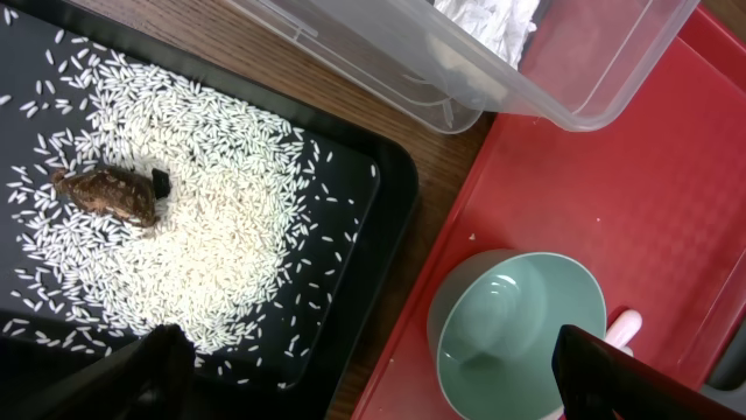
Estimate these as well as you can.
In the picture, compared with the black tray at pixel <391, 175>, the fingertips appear lower.
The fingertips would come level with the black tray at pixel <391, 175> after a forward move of 14.7 centimeters.
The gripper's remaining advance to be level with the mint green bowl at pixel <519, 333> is 14.4 centimeters.
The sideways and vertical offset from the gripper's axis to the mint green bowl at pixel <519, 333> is 11.0 centimeters to the right and 13.5 centimeters down.
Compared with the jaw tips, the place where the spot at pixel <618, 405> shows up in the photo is lower.
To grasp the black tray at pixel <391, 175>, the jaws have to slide right.
